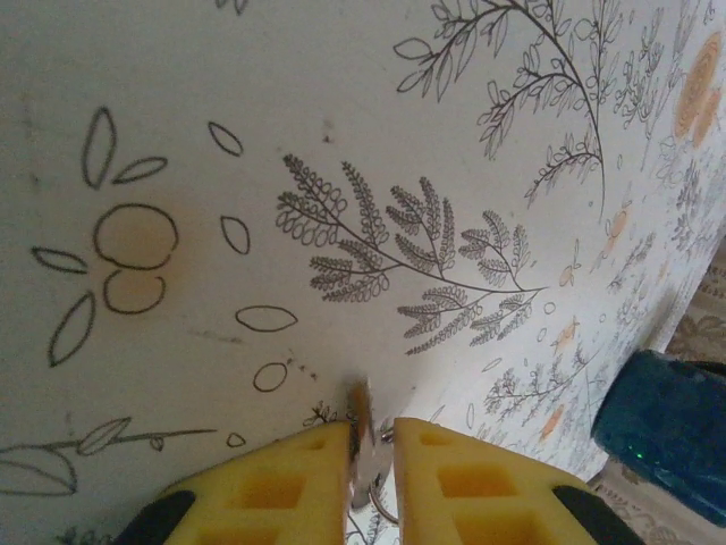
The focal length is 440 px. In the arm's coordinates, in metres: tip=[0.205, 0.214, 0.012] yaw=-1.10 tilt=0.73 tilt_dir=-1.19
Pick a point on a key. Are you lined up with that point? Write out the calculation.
Key: at (360, 414)
Going straight down, the gripper lands at: (361, 432)
Error right in the picture ≈ 0.000 m
Error up in the picture ≈ 0.004 m
Picture right, in the arm's axes = (cos(yaw), sin(yaw)) = (cos(-1.10), sin(-1.10)) = (0.454, -0.891)
Picture up, in the arm's axes = (-sin(yaw), cos(yaw)) = (0.891, 0.454)
Move = error right × picture right + error up × picture up = 0.000 × (0.454, -0.891) + 0.004 × (0.891, 0.454) = (0.004, 0.002) m
New position = tip + move = (0.205, 0.214) + (0.004, 0.002) = (0.209, 0.216) m
Distance to move = √(0.004² + 0.002²) = 0.004 m
Lined up (within 0.02 m)? 0.004 < 0.02, so yes
